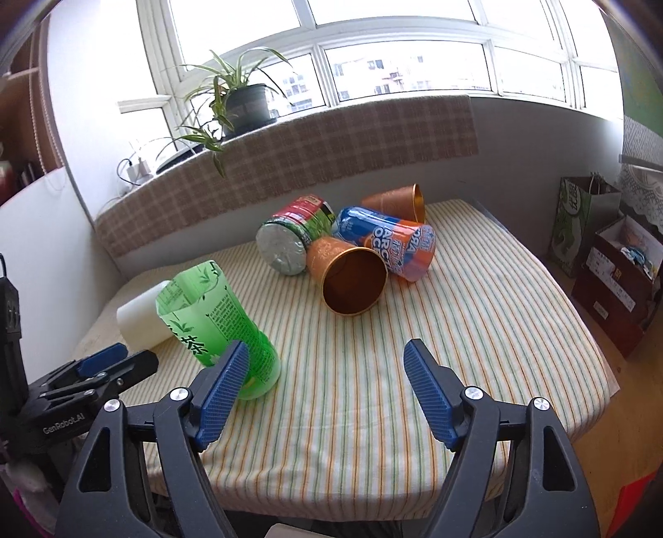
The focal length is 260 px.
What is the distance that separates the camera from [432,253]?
0.275m

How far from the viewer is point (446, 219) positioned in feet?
1.190

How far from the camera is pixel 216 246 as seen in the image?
51.9 centimetres

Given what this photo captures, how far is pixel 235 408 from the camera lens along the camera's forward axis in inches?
7.93

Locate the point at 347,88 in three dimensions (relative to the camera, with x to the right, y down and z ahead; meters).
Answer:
(0.094, -0.848, 0.930)

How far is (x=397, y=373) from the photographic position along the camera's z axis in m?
0.196

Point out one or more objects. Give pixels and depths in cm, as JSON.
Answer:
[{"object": "striped desk", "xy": [476, 331], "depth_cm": 20.2}, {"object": "green cut-bottle cup", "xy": [219, 326], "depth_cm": 15.9}]

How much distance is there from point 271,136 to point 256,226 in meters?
0.182

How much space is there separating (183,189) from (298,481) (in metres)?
0.519

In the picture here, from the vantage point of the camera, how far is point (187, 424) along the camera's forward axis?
0.060 meters

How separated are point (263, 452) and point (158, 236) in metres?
0.535

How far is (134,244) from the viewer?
0.511 meters

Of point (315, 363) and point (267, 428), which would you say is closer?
point (267, 428)

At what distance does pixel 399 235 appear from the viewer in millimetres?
252

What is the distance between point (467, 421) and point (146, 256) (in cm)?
69.8

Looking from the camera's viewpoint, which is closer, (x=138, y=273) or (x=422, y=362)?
(x=422, y=362)

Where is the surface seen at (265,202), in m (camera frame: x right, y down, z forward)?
(-0.117, -0.140, 0.467)

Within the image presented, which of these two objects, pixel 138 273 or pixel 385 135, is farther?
pixel 138 273
